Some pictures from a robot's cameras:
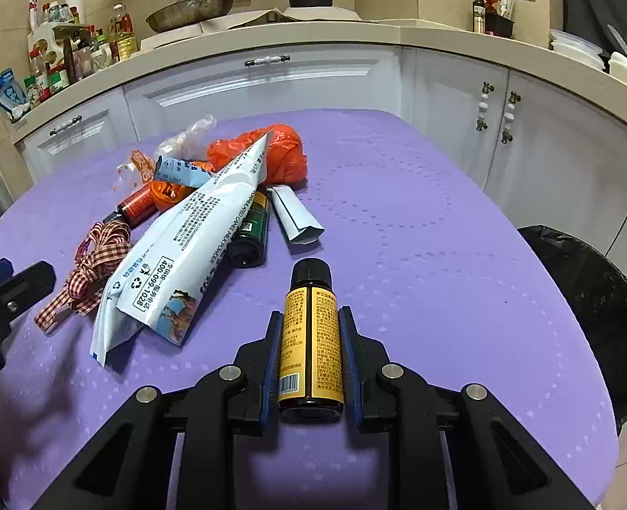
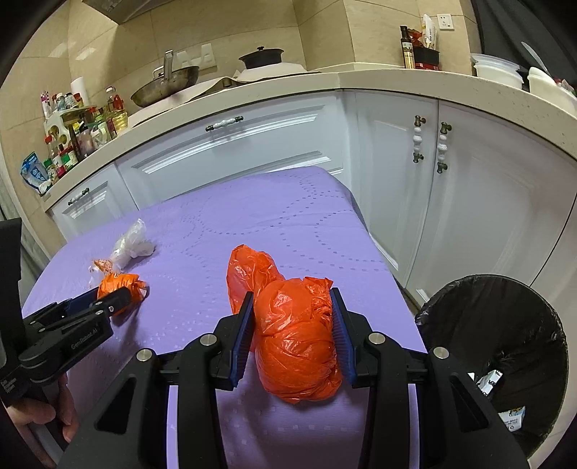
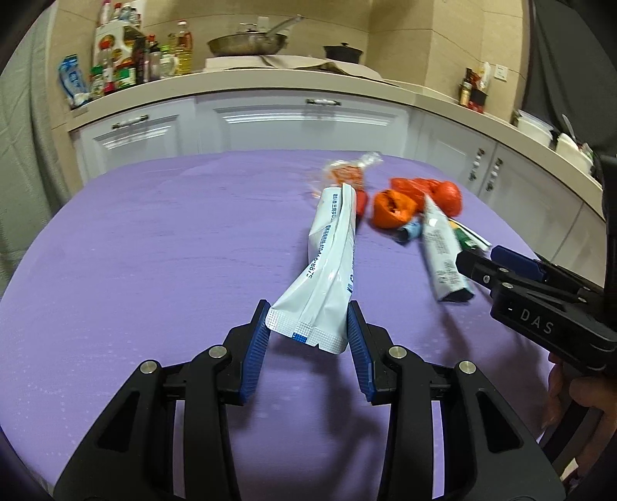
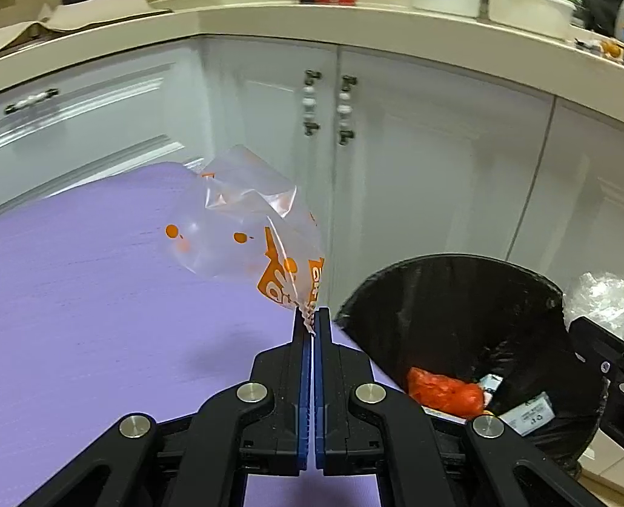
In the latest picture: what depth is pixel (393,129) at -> 54.6 cm
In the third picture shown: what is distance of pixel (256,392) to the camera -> 11.6 cm
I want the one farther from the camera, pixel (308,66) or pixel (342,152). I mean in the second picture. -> Pixel (308,66)
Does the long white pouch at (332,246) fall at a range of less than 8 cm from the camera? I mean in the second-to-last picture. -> No
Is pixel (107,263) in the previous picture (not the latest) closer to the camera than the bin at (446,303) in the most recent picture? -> Yes
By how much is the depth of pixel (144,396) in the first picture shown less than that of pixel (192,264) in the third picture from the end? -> 15.7 cm
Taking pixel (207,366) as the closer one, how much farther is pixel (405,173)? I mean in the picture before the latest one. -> 33.5 cm
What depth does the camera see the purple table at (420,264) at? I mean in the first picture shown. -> 15.5 cm
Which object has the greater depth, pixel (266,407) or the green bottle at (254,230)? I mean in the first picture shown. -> The green bottle at (254,230)
